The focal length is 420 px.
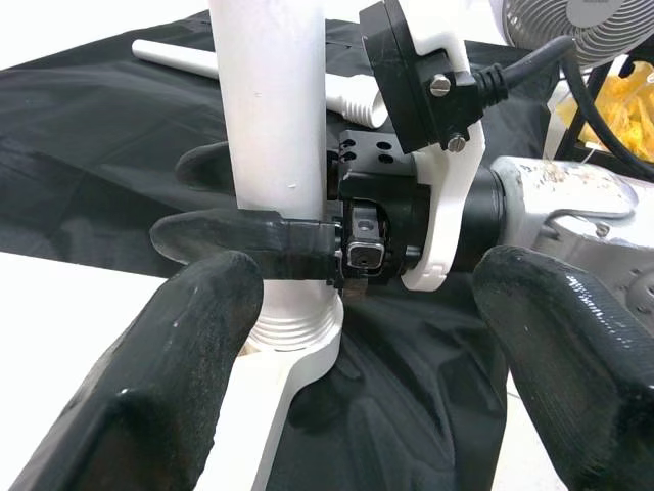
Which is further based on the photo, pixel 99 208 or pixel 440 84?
pixel 99 208

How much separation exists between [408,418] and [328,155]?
0.423ft

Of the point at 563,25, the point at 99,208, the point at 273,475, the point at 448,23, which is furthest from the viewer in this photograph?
the point at 563,25

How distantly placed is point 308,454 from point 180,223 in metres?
0.12

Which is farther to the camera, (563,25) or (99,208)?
(563,25)

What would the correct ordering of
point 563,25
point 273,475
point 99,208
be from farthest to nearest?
point 563,25
point 99,208
point 273,475

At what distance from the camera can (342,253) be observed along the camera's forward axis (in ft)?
0.48

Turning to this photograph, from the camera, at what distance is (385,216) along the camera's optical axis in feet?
0.51

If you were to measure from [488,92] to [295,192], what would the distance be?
0.229ft

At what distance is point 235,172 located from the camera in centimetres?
14.9

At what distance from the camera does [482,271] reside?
9.7cm

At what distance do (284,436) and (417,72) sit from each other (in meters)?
0.16

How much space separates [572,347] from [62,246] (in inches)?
11.58

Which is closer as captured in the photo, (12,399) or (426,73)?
(426,73)

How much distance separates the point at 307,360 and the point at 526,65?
0.15m

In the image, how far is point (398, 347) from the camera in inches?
8.85

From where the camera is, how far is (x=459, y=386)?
0.697 ft

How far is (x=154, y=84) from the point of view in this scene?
16.33 inches

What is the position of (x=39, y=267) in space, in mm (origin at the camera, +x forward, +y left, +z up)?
(246, 177, -14)

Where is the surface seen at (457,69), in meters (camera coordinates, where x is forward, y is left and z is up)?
(0.118, -0.035, 0.050)

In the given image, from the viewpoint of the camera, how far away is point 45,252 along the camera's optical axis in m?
0.26

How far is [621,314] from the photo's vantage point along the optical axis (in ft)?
0.21

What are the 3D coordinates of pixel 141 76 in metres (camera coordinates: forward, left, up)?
(0.424, 0.198, 0.173)
